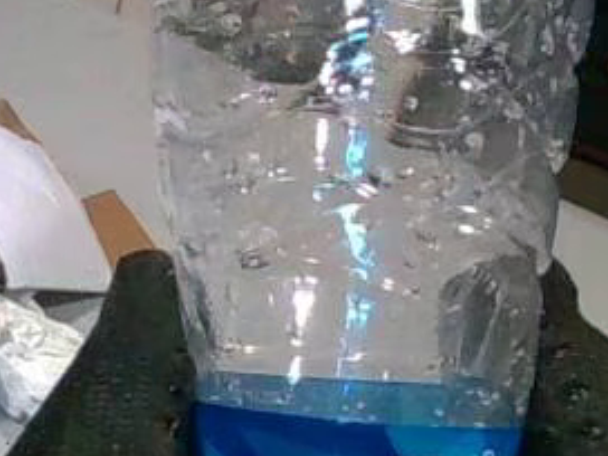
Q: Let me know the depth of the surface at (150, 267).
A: About 8.0 cm.
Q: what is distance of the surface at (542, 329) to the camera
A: That's 7.7 cm.
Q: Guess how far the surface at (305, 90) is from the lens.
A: The camera is 7.4 cm from the surface at (305, 90).
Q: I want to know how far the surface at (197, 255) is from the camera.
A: The depth is 7.4 cm.
